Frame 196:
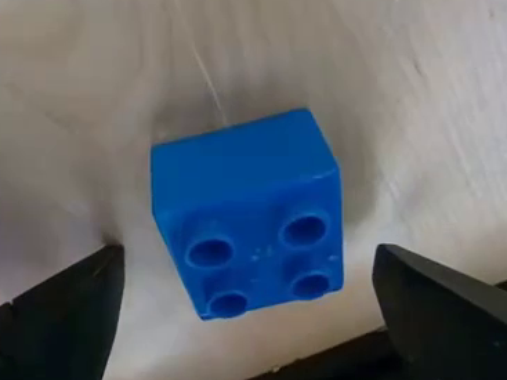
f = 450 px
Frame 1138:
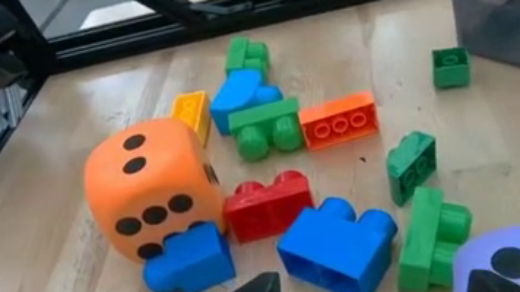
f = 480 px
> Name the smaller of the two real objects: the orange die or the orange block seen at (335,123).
orange block
